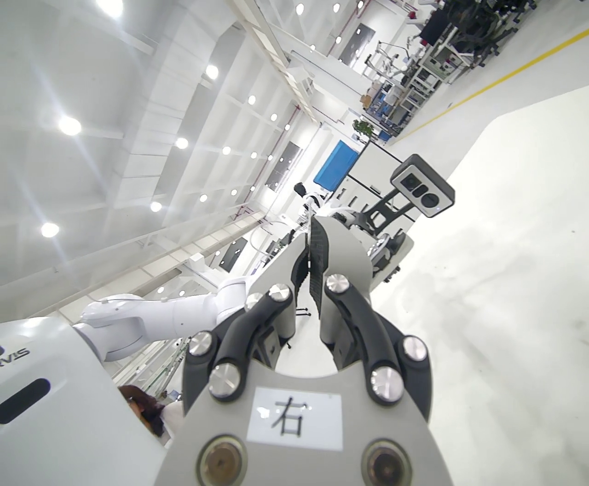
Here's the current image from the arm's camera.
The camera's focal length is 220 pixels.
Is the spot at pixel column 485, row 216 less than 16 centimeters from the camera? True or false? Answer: false
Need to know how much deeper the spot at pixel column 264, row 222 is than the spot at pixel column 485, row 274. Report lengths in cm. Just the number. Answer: 566.0
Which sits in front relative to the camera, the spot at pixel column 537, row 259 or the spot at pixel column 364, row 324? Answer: spot at pixel column 364, row 324
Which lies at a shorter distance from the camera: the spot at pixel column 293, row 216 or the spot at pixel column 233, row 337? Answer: spot at pixel column 233, row 337
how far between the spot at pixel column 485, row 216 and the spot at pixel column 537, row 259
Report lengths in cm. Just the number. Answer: 13.7
